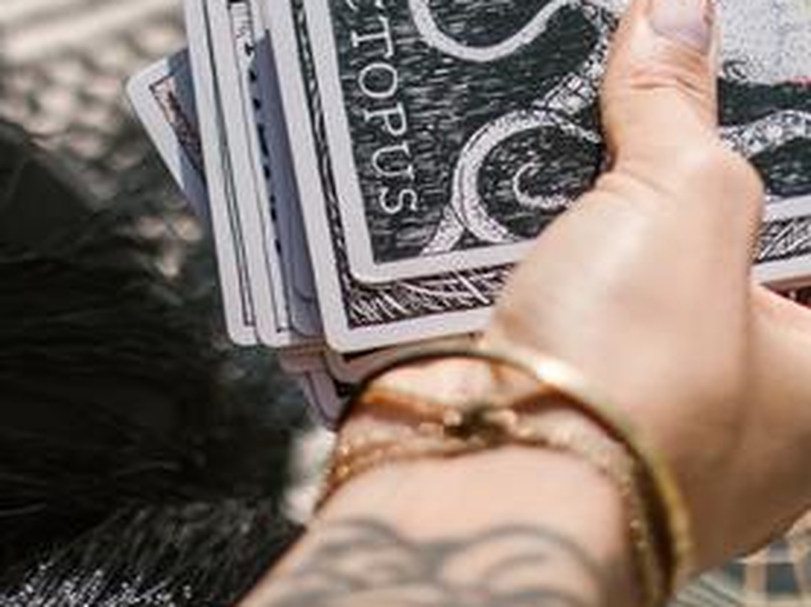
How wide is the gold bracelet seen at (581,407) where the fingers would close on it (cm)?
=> about 5.3 centimeters
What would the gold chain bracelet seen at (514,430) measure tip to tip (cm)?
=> about 5.7 centimeters
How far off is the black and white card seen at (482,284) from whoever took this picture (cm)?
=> about 52.6 centimeters
